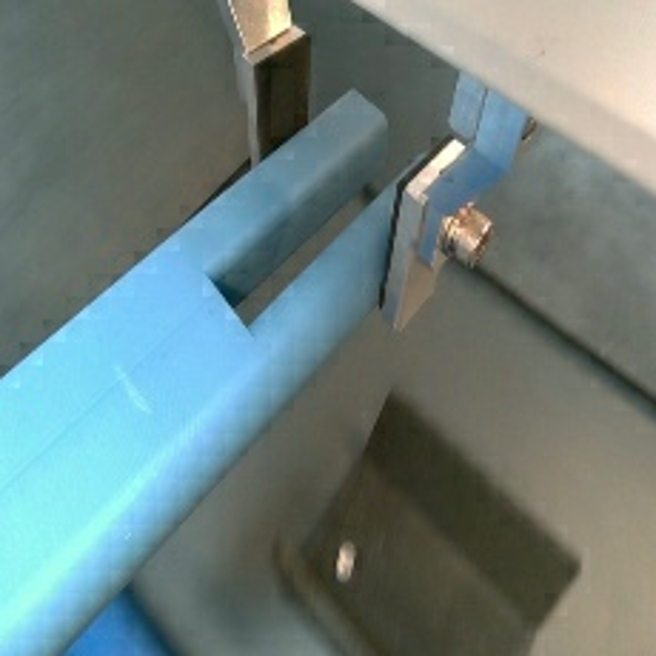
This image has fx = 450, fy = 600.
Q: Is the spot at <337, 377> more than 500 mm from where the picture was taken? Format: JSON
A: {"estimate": false}
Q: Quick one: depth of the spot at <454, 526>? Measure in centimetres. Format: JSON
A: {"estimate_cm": 26.3}
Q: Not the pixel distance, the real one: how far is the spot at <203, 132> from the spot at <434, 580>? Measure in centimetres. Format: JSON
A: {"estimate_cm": 30.9}
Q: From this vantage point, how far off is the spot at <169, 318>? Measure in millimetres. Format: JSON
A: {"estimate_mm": 123}
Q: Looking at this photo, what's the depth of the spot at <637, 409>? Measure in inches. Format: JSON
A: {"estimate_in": 12.2}
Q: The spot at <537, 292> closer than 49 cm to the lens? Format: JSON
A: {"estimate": true}
